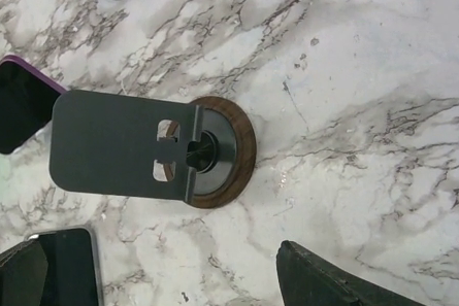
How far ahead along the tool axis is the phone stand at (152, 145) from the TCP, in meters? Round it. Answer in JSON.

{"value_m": 0.13}

